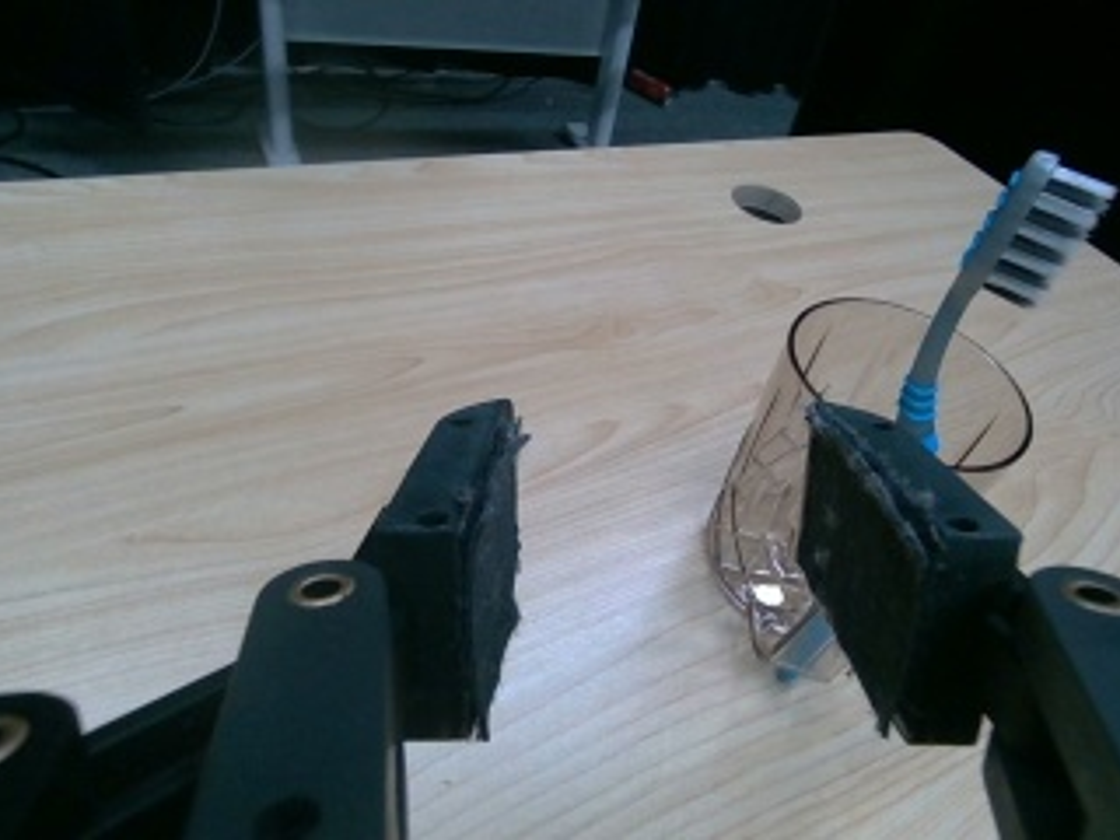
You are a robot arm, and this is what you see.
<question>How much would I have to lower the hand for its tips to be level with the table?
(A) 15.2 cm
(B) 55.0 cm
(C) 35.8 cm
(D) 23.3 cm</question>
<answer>A</answer>
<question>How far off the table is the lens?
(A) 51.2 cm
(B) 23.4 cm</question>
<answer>B</answer>
